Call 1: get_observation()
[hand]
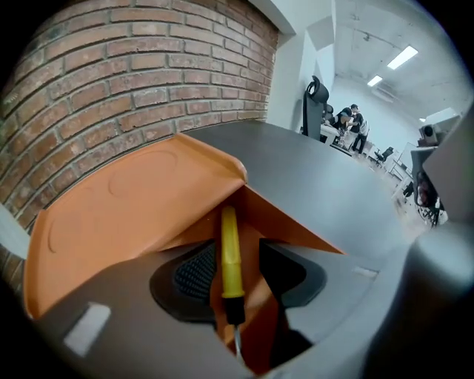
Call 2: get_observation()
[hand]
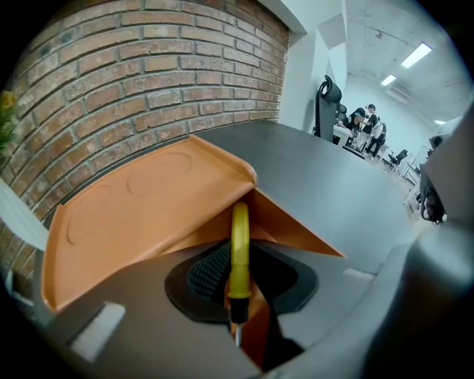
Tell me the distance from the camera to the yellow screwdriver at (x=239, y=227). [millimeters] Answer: 107 millimetres
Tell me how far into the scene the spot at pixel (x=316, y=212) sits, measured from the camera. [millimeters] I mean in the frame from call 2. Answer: 172 millimetres
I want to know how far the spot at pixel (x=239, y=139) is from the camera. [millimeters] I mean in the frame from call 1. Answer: 373 millimetres
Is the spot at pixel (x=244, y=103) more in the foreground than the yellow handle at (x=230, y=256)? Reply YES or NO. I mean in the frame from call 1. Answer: NO
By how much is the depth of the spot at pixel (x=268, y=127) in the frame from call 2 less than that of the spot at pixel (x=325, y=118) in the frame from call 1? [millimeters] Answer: 1023 millimetres
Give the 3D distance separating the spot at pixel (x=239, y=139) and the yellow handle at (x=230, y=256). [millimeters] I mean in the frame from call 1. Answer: 364 millimetres
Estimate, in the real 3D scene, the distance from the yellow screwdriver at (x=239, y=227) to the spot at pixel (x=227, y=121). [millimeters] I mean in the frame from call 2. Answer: 549 millimetres
